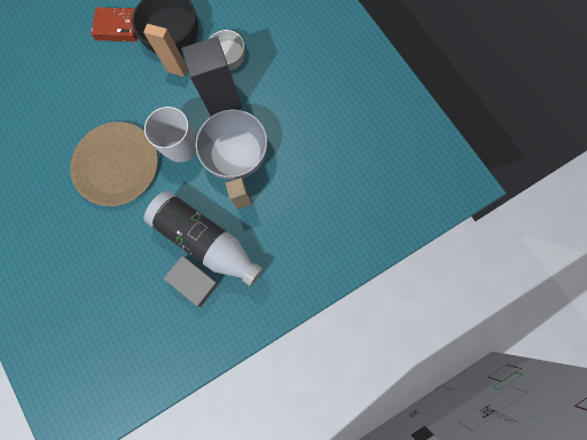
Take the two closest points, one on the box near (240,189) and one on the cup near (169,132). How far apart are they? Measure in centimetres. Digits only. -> 8
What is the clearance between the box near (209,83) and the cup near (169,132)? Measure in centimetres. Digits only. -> 3
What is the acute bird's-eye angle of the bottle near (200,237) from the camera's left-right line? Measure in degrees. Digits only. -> 35
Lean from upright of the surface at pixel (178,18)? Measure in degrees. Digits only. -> 90
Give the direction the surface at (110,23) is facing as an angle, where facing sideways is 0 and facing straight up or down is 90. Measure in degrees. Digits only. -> 90
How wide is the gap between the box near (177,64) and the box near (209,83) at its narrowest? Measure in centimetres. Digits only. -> 4
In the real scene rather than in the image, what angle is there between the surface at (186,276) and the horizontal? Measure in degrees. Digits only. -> 0
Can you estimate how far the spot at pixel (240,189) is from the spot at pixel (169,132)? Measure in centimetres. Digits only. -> 17
